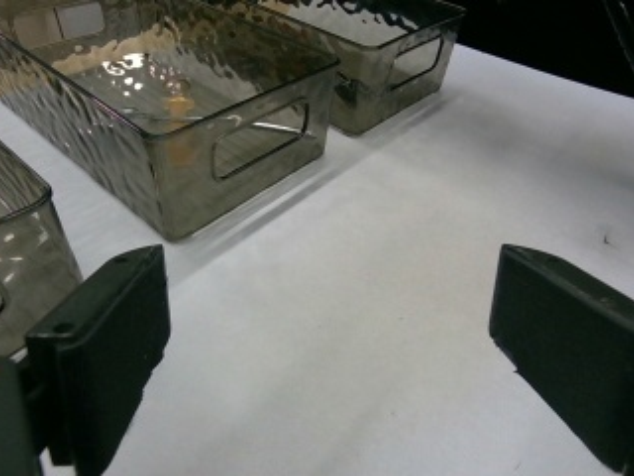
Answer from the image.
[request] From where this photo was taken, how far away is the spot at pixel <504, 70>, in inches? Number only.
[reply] 19.7
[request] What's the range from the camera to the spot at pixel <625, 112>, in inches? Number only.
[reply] 17.6
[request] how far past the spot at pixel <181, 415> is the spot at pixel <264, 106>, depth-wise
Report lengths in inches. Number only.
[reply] 2.5
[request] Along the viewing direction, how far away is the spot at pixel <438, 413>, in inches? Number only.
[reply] 8.0
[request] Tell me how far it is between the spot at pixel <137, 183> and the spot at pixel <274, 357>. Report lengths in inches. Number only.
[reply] 5.1
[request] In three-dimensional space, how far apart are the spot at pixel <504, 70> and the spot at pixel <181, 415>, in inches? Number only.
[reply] 19.5
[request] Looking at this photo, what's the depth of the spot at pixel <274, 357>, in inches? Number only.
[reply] 8.5
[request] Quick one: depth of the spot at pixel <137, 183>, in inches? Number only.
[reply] 9.7
